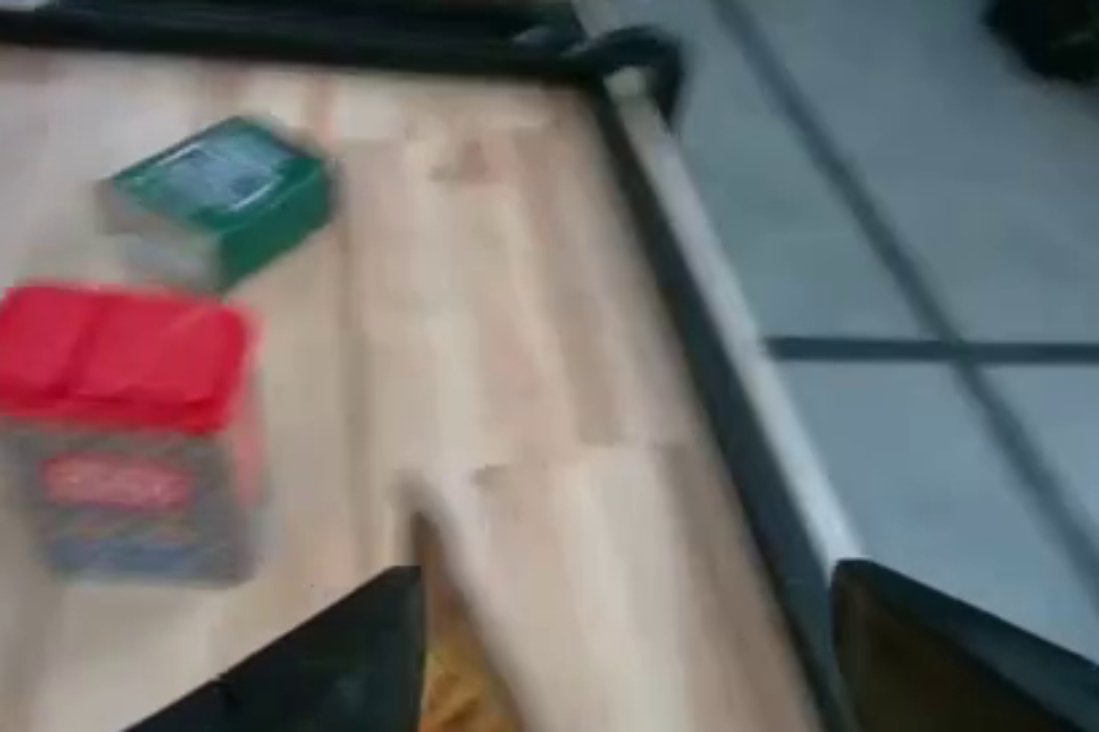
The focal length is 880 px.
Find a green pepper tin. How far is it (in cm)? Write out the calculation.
Pixel: (215, 202)
Endpoints: (128, 259), (307, 147)
Span in the image = sqrt((307 - 128)**2 + (259 - 147)**2) = 211 px
Actual span ~ 8.9 cm
Distance = focal length * actual span / span in the image = 880 * 8.9 / 211 = 37.1 cm
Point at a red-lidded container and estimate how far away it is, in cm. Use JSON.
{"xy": [108, 392], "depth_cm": 21.4}
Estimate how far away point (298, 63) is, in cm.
48.1
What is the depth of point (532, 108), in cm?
49.9
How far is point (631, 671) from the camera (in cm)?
28.4
